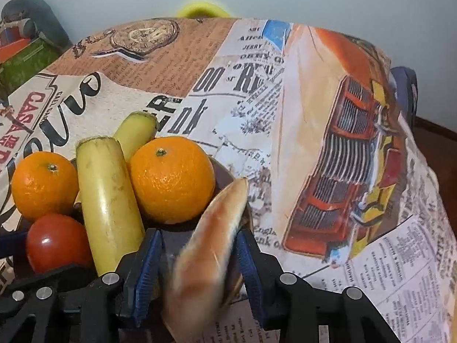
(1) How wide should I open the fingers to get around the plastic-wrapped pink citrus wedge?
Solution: 1.0 in
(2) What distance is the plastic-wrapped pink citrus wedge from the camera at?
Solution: 3.9 in
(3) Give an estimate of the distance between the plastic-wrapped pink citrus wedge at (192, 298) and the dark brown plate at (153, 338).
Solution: 1.5 in
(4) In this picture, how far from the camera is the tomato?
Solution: 4.6 in
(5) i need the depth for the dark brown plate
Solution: 4.0 in
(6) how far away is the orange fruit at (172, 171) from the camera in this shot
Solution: 5.7 in
